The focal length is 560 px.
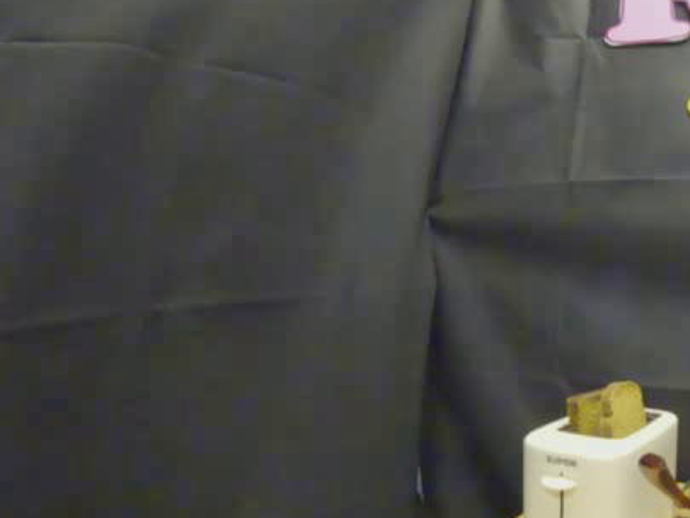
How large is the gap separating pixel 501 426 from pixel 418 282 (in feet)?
1.15

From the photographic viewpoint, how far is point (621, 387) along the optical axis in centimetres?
57.1

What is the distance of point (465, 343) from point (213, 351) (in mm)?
484

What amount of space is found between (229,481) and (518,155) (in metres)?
0.81

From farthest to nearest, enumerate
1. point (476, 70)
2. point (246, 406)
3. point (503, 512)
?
point (476, 70), point (503, 512), point (246, 406)

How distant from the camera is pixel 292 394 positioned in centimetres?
84.9

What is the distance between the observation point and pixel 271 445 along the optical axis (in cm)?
81.3

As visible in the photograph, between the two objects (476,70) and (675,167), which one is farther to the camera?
(476,70)

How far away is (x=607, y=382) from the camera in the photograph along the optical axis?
84.1 cm

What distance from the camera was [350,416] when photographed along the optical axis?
0.91 m

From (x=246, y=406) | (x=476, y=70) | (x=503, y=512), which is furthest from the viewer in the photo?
(x=476, y=70)

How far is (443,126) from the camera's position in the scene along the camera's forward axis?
1097 millimetres

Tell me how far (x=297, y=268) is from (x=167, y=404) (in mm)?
306

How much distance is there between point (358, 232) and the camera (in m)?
0.96

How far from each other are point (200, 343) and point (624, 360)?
69.9 cm

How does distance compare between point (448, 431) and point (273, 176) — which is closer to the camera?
point (273, 176)

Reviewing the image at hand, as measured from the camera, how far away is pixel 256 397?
81.1 centimetres

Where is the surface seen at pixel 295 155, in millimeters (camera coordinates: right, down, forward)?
(-93, -189, 886)

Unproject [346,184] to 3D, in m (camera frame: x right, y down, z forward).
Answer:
(-0.005, -0.142, 0.945)

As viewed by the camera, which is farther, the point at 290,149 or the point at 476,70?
the point at 476,70

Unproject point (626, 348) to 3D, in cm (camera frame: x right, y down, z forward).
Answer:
(48.0, 16.8, 83.0)

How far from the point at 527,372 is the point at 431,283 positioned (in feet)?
0.89

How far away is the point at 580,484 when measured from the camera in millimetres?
485
